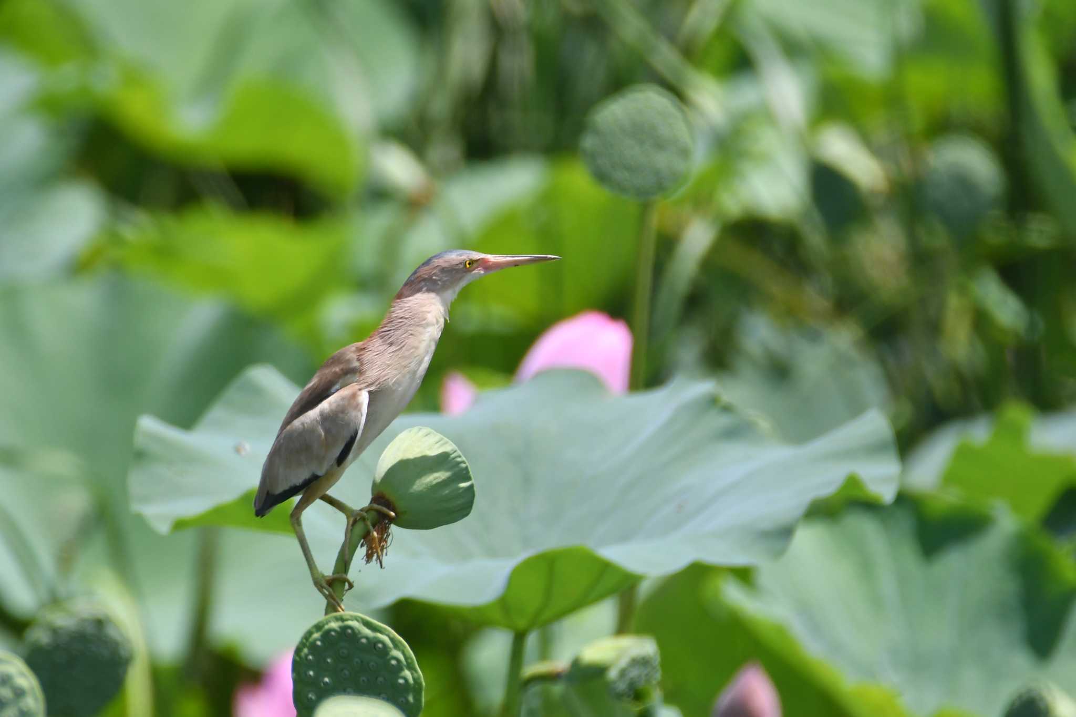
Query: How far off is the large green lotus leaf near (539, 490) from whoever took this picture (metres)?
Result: 1.57 meters.
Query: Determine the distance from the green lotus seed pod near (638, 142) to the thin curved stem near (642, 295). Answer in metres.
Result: 0.28 meters.
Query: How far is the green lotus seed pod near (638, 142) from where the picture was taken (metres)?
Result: 1.55 meters.
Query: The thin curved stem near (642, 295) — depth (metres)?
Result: 1.80 meters.
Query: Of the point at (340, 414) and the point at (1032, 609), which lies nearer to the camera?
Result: The point at (340, 414).
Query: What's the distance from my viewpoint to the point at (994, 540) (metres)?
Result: 2.45 meters.
